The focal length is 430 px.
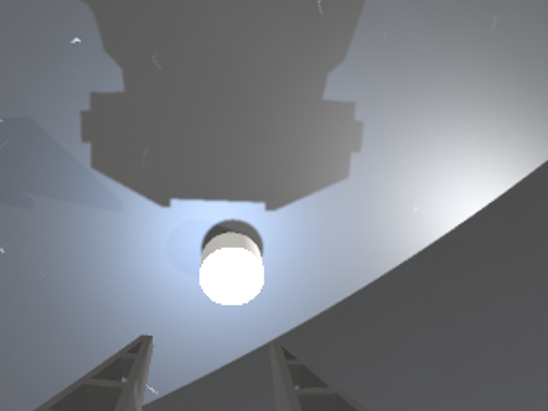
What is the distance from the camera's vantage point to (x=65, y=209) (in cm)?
19.3

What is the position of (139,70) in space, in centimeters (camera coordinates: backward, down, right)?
(-18.0, -6.0, -5.8)

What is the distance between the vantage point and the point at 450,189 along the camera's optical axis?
213mm

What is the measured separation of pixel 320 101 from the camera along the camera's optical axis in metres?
0.193

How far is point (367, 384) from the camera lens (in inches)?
19.60

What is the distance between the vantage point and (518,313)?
452 millimetres

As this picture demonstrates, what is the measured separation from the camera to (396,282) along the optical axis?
647 millimetres

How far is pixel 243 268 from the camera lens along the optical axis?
192 mm

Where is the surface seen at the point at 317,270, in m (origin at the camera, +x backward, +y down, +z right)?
(-0.217, 0.032, 0.022)

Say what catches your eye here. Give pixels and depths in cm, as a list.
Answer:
- cap (230, 270): 19.1 cm

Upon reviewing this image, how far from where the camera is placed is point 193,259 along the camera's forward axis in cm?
20.8
